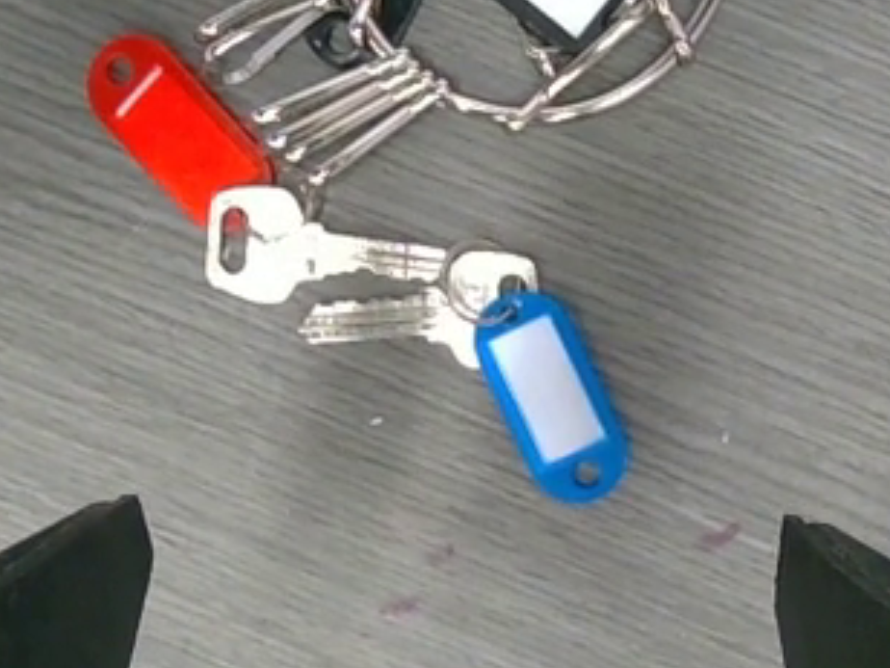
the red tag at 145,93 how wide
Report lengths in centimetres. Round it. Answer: 2 centimetres
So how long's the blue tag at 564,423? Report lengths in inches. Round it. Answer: 2 inches
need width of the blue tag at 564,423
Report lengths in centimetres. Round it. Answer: 2 centimetres
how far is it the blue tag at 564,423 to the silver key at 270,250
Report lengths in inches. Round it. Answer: 3 inches
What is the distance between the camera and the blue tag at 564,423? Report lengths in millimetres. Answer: 244 millimetres
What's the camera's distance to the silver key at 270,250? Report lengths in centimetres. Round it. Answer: 25 centimetres
